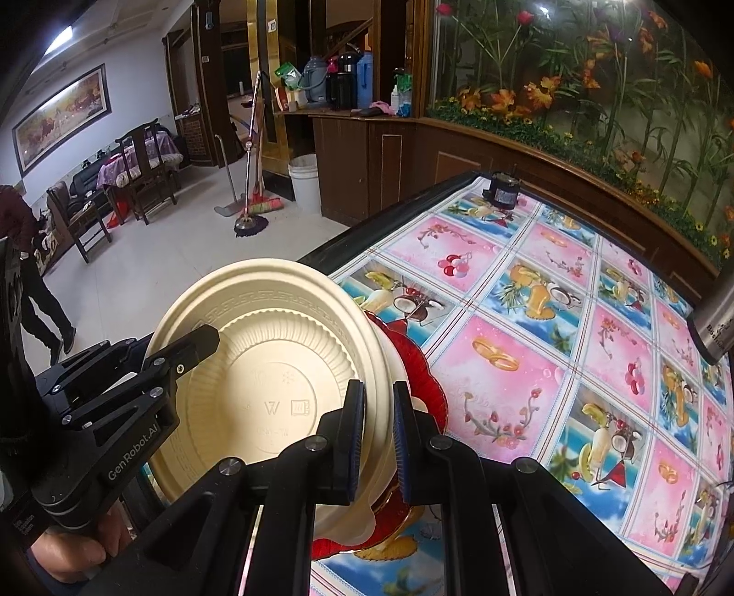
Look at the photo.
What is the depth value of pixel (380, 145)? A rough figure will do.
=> roughly 50 inches
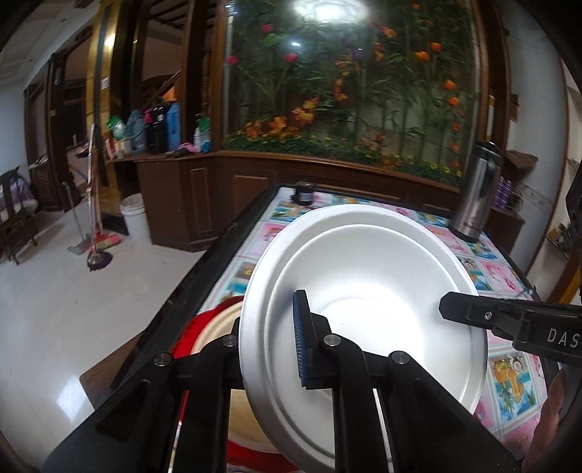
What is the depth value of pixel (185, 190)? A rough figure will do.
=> roughly 56 inches
